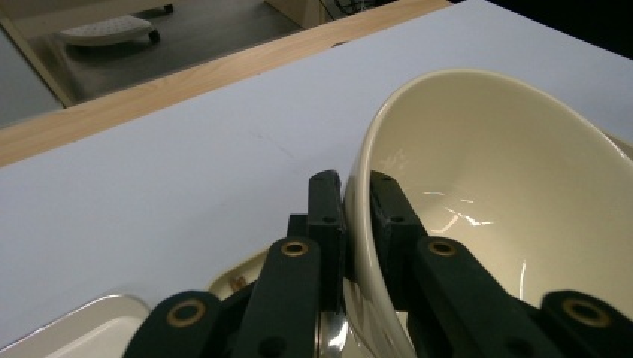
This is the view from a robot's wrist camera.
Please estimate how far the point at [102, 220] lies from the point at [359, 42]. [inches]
Roughly 13.9 in.
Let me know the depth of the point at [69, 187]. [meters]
Roughly 0.273 m.
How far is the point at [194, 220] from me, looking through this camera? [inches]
Roughly 9.9 in.
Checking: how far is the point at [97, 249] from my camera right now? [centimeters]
Roughly 23.6 cm.
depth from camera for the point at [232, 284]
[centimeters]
Roughly 21.3 cm.
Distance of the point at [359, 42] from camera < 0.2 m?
Nope.
